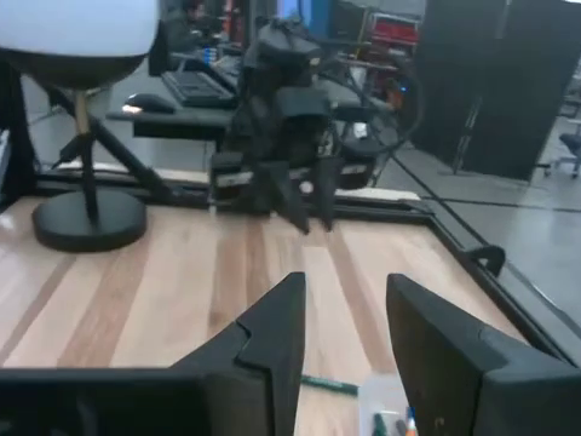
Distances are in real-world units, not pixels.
Q: distance between point <178, 69> and point <310, 268>?

107.9 centimeters

Need depth of point <178, 69> from the camera.

138.5 centimeters

Given point <147, 291> and point <310, 268>, return the one closer to the camera.

point <147, 291>

What's the distance to point <533, 407> from the camera position?

4.6 centimeters

Checking: how far is point <392, 259> from my camera right now?

63.8 centimeters

Please give distance of point <392, 259> from point <430, 184>.

340.1 centimeters

